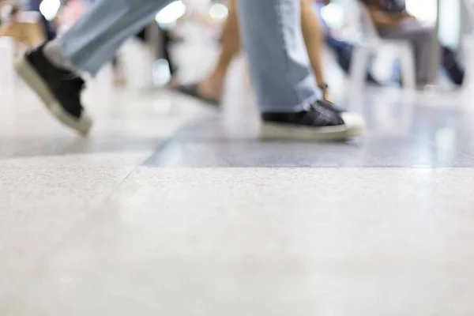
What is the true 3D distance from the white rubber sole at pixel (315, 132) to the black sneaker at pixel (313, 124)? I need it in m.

0.02 metres.

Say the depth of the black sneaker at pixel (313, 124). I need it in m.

2.41 metres.

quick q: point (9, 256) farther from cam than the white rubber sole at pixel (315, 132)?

No.

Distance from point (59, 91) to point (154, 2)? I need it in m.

0.39 metres.

